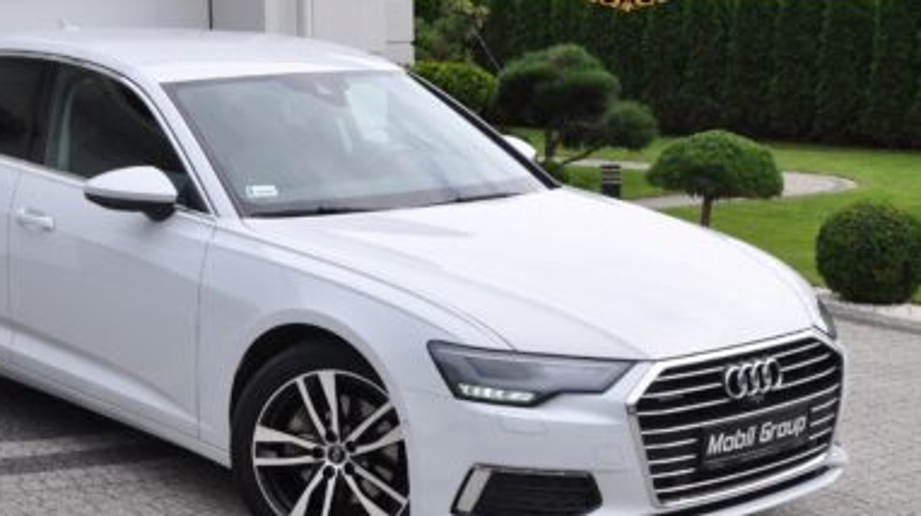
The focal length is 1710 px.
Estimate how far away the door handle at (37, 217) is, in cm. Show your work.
Endpoints: (14, 213), (55, 225)
Actual size ≈ 14.8 cm
Size in pixels = √((55 - 14)² + (225 - 213)²) = 43 px
Distance from the camera = focal length · actual size / size in pixels = 1710 · 14.8 / 43 = 588.6 cm
